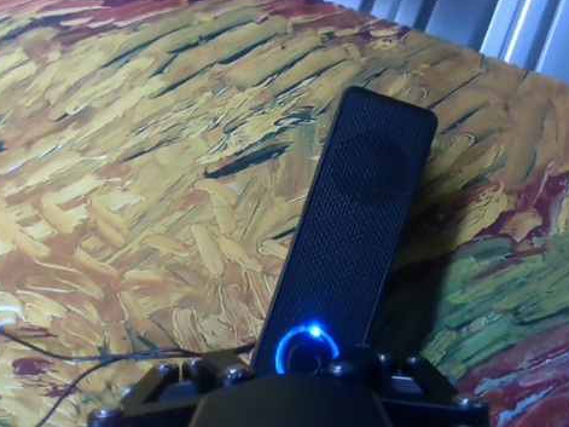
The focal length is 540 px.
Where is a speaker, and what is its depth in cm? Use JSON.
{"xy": [382, 132], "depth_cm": 31.4}
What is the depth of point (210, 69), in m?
0.389
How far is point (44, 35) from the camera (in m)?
0.404
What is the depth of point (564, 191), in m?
0.357
